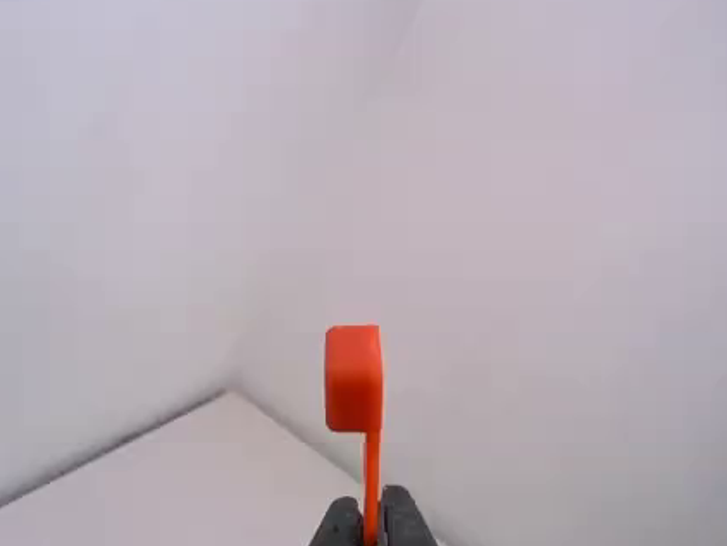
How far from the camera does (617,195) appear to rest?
838 mm

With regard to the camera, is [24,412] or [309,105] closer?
[24,412]

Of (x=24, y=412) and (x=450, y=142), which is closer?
(x=24, y=412)

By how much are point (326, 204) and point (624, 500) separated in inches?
22.52

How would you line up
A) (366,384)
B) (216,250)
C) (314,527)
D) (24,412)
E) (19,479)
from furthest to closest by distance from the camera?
(314,527)
(216,250)
(19,479)
(24,412)
(366,384)

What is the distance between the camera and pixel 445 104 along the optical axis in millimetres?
904

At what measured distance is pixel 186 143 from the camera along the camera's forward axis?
0.640 metres

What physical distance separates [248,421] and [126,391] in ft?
0.835

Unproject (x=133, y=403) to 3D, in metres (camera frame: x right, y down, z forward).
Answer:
(-0.280, 0.160, 0.817)

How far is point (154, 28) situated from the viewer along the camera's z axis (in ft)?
1.718

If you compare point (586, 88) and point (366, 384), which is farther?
point (586, 88)

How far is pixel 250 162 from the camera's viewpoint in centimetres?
76.0

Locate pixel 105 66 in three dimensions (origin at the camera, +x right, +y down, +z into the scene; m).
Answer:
(-0.191, -0.153, 0.500)

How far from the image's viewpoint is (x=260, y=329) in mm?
1038

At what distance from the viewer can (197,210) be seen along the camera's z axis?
0.717 metres

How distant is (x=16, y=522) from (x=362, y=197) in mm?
577

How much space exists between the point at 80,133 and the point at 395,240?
51.0cm

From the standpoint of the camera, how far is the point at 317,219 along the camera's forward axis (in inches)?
38.87

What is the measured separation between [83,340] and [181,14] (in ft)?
1.061

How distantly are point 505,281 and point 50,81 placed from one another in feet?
2.004

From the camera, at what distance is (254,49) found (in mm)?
650

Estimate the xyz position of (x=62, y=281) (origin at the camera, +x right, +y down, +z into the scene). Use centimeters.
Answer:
(-26.1, 0.7, 58.3)

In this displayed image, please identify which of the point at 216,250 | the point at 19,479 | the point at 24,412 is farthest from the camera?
the point at 216,250
